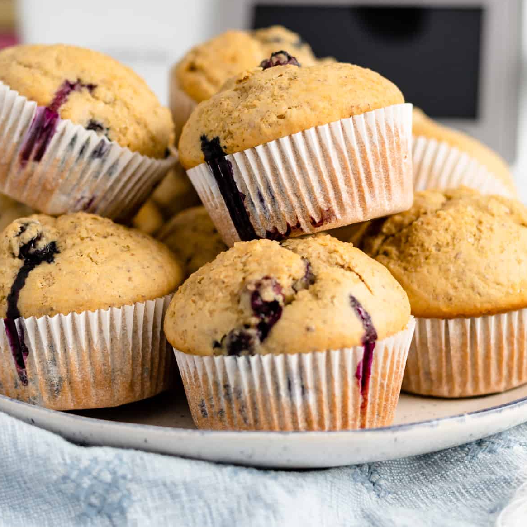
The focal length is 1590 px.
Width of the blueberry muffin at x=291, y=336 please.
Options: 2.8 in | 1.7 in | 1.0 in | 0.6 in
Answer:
2.8 in
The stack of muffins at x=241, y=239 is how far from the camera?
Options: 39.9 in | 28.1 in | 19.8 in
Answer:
19.8 in
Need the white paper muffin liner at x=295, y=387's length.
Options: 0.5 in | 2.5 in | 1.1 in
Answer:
2.5 in
